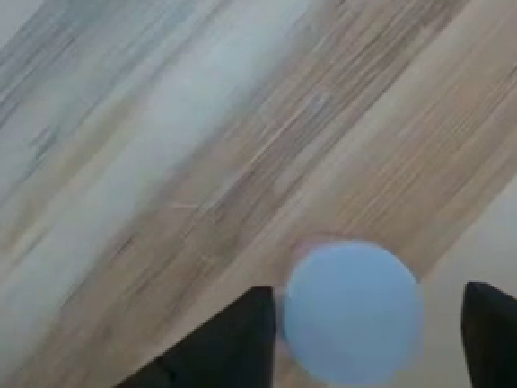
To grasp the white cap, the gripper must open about 2.4 centimetres.
